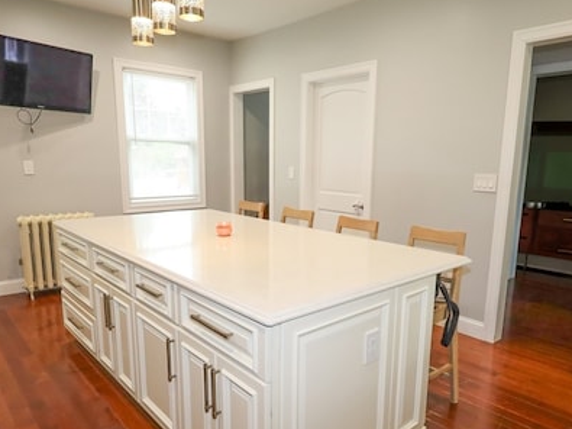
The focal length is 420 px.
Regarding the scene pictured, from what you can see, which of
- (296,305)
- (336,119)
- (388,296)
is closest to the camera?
(296,305)

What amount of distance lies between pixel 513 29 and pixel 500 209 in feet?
3.91

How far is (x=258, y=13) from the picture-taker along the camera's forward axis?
4.21 meters

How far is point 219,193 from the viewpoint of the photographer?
5405 millimetres

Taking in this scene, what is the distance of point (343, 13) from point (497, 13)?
4.68 ft

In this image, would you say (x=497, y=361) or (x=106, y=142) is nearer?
(x=497, y=361)

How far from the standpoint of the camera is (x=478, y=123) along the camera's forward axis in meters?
3.02

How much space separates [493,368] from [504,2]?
2.43 m

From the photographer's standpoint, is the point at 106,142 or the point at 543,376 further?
the point at 106,142

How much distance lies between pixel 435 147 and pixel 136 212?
3176 millimetres

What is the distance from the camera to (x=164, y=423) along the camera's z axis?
6.15 feet

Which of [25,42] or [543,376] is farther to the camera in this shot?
[25,42]

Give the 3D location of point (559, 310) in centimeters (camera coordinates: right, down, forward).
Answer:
(251, 88, 370)

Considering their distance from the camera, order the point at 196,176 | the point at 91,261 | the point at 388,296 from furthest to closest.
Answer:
the point at 196,176
the point at 91,261
the point at 388,296

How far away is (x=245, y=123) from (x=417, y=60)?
110 inches

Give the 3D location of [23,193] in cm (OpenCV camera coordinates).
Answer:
(-242, -18, 409)

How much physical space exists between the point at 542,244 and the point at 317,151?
2.91 metres

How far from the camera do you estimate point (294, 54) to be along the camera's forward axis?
4428 mm

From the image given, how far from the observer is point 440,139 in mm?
3245

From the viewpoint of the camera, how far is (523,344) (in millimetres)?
2970

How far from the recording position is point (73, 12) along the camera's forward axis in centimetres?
420

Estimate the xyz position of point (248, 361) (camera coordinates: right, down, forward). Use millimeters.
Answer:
(-116, 465, 1318)

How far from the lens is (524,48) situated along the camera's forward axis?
278cm
